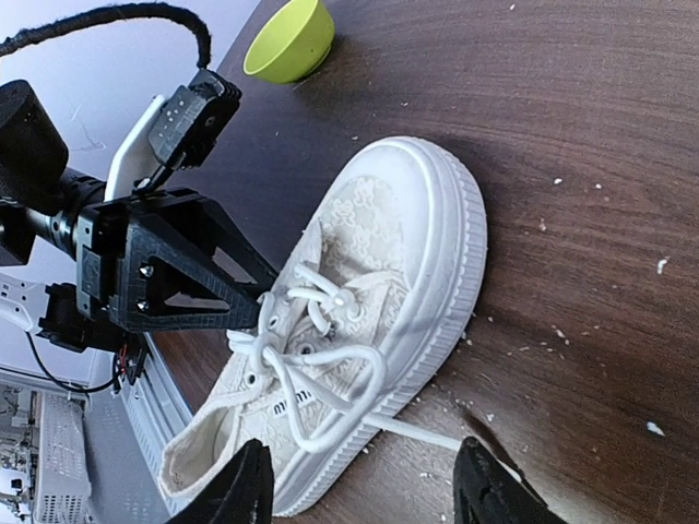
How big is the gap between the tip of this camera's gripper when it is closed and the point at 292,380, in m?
0.068

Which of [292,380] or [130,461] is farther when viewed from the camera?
[130,461]

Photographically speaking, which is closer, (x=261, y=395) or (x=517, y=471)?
(x=517, y=471)

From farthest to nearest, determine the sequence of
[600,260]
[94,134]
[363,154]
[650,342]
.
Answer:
[94,134]
[363,154]
[600,260]
[650,342]

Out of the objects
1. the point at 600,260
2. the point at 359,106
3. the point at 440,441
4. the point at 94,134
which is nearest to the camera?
the point at 600,260

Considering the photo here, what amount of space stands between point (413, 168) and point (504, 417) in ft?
0.399

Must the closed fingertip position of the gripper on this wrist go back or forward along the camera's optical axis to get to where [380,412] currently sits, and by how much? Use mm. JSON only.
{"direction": "forward", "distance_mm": 83}

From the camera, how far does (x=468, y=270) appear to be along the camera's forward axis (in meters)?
0.162

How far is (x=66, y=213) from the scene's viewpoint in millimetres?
186

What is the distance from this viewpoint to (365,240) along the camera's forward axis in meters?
0.185

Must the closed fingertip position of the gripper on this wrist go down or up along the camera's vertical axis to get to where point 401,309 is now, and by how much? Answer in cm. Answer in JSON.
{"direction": "up", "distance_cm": 3.4}

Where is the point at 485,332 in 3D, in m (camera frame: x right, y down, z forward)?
(0.063, 0.035, 0.169)

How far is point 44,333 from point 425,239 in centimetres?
51.2

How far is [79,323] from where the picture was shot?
1.363 ft

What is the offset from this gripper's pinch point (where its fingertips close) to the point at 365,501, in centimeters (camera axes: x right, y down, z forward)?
(0.4, 8.3, 8.8)

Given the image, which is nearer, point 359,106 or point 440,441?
point 440,441

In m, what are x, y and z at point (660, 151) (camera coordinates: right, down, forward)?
(0.146, -0.052, 0.130)

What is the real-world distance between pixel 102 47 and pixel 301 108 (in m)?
0.501

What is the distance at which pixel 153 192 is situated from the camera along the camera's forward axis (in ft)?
0.666

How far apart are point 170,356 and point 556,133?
1.394ft

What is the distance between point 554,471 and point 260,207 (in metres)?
0.306

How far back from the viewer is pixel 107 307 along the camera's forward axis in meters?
0.181

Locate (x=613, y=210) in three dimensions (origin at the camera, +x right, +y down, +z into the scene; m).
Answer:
(0.119, -0.023, 0.142)

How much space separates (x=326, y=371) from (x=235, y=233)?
10.3cm

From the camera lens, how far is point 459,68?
0.227 metres

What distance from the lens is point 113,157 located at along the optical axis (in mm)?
584

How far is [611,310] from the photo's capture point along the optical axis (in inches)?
5.21
